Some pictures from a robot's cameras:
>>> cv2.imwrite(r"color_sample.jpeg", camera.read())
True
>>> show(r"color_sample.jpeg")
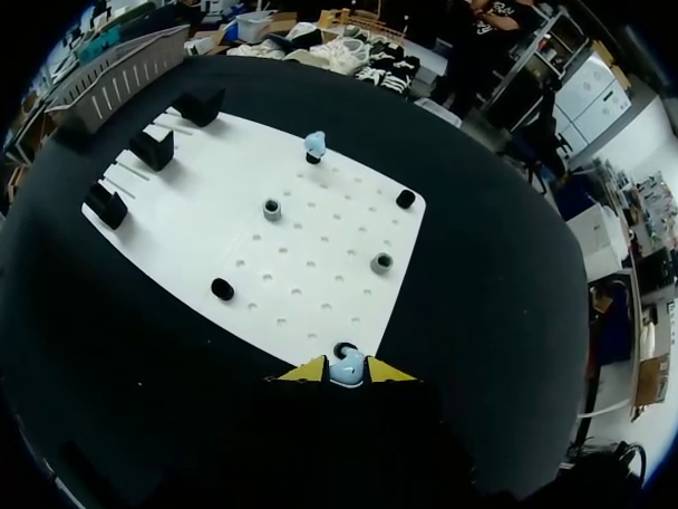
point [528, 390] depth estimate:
6.0 inches
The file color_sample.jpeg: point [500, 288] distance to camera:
7.3 inches
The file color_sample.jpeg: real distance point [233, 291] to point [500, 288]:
8.8 inches
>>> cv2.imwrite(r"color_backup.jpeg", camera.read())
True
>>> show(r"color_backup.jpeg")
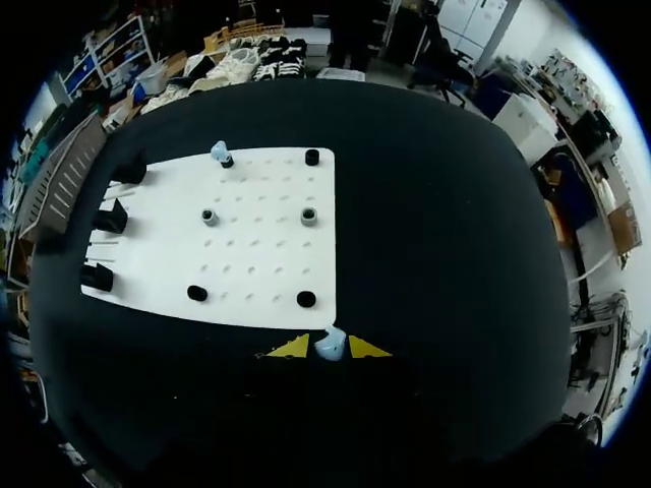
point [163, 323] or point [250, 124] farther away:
point [250, 124]
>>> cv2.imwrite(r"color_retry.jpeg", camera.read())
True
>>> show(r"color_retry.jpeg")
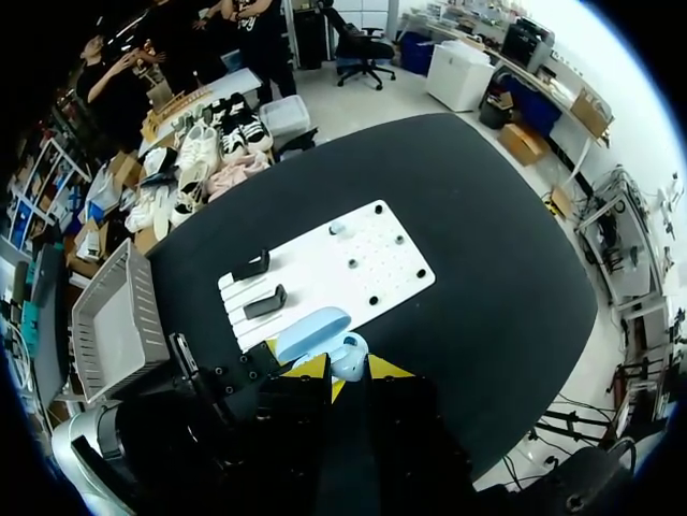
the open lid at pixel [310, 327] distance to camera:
4.6 inches
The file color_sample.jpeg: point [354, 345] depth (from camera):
4.9 inches
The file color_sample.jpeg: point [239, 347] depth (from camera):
5.0 inches
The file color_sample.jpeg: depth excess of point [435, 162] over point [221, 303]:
3.9 inches
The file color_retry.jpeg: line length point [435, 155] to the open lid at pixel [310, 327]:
17.7 inches
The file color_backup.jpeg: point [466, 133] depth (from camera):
9.7 inches
